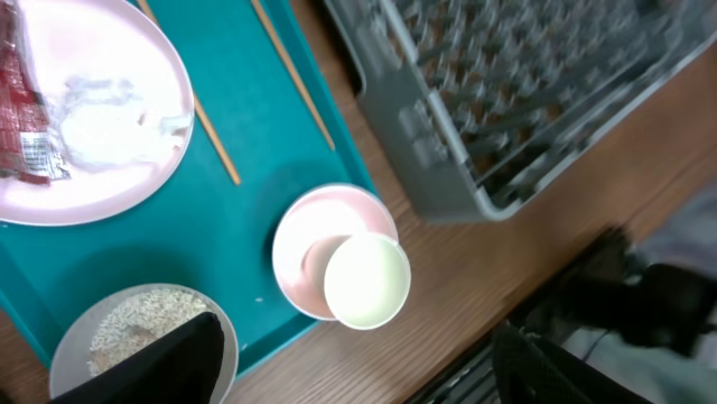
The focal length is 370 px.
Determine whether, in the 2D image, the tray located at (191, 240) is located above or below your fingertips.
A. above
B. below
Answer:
A. above
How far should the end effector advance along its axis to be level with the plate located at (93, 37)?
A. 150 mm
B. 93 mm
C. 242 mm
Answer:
C. 242 mm
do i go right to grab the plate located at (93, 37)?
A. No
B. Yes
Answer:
A. No
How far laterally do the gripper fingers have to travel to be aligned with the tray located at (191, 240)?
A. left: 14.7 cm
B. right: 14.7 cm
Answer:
A. left: 14.7 cm
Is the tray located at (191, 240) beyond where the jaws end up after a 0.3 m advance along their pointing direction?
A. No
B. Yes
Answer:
A. No
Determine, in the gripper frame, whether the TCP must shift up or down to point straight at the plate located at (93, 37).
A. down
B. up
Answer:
B. up
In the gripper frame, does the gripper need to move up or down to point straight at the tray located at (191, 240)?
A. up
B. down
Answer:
B. down
